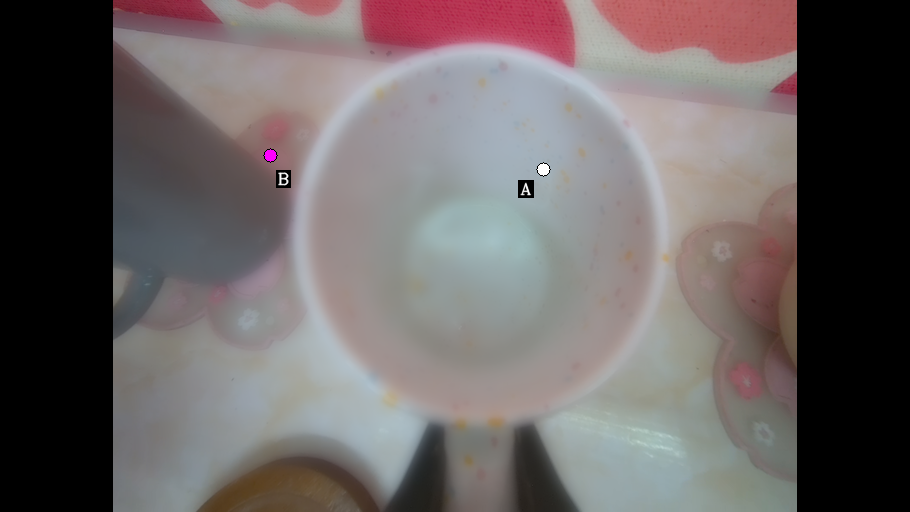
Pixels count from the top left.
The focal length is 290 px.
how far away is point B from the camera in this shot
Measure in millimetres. It's about 212mm away.
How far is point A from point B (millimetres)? 199mm
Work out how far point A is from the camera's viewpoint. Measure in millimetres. 102mm or so.
